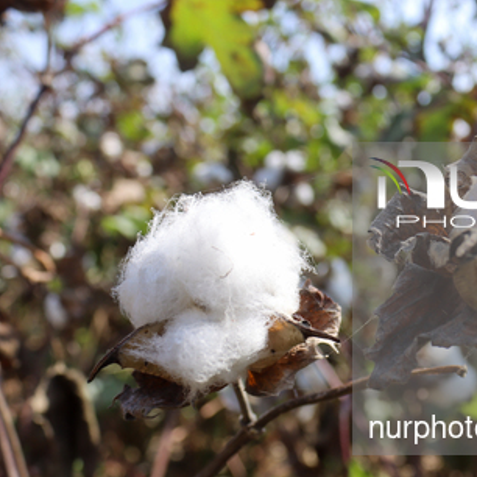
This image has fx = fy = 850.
Prompt: Jaw opening for the brown dried leaf at (421, 325)? (in m) Leave out the unit.
Response: 0.025

Prompt: How wide is the white cotton fiber at (212, 282), so I know how far to open the claw? (in m) Leave out the unit.
Response: 0.065

Prompt: Could you work out the distance between the brown dried leaf at (421, 325) and the white cotton fiber at (212, 282)? (in m) Leave out the unit.
Response: 0.067

Prompt: Camera-to-white cotton fiber at (212, 282) range? (in m) Leave out the unit.
Response: 0.267

